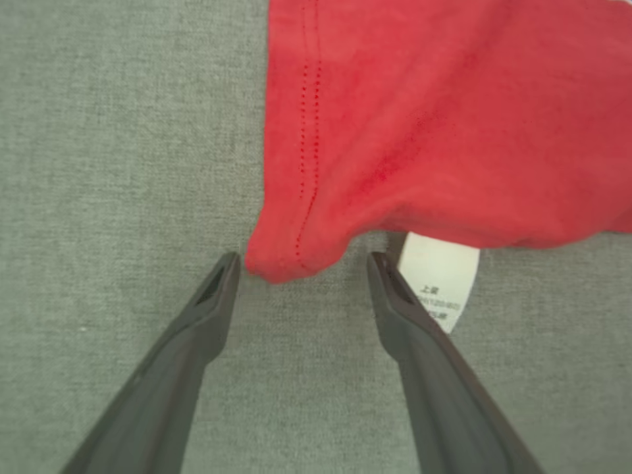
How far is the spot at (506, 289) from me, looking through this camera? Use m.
About 0.116 m from the camera.

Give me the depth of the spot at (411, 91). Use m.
Depth: 0.108 m.

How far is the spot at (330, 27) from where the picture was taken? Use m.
About 0.112 m from the camera.

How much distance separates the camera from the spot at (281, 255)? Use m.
Maybe 0.096 m.

